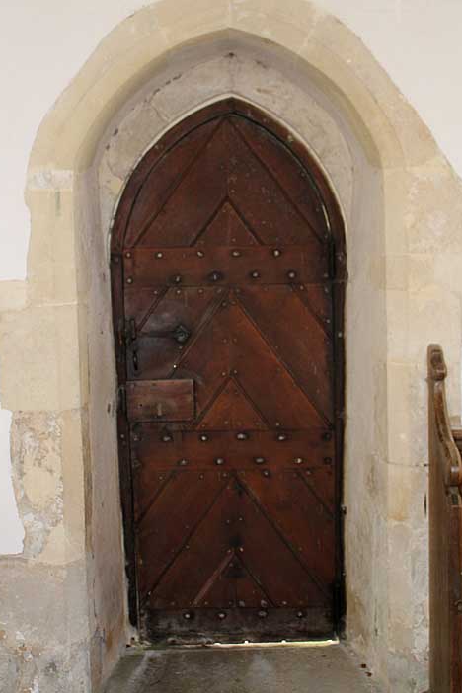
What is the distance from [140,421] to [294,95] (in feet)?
4.79

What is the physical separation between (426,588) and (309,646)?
0.76 metres

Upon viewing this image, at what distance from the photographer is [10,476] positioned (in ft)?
10.9

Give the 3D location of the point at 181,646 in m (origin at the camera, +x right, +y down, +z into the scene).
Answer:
(-0.21, 1.26, 3.94)

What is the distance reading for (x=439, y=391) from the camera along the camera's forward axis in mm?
3183

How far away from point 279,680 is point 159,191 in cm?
198

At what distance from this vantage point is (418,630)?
3372 millimetres

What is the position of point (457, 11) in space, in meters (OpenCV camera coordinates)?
(0.78, -1.16, 3.20)

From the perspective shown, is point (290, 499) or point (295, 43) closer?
point (295, 43)

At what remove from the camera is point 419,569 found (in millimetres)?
3357

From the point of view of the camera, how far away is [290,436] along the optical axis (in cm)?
387

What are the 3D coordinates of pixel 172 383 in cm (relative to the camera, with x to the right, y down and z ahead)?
(-24, 15, 381)

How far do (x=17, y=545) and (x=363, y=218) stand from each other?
1763mm

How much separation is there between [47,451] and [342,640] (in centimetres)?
153

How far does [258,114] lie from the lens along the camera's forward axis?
375 centimetres

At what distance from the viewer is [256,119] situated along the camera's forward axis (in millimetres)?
3751

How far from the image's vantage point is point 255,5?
3.20 meters

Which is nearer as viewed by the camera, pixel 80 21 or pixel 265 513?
pixel 80 21

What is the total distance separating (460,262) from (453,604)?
1.16m

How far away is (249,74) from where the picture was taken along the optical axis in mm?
3671
